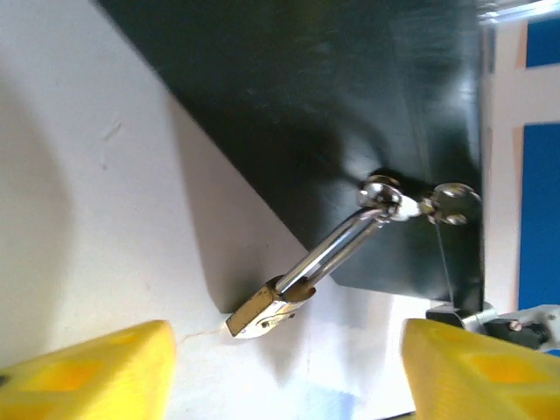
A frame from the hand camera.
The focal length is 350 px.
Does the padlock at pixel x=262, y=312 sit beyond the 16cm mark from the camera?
no
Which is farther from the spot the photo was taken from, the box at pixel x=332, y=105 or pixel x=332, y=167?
pixel x=332, y=167
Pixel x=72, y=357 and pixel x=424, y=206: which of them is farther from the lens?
pixel x=424, y=206
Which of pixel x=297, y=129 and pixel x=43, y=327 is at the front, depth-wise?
pixel x=43, y=327
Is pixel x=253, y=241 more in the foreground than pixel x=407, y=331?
no
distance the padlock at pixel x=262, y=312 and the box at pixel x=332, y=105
7.6cm
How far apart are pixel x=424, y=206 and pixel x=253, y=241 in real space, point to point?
7.1cm
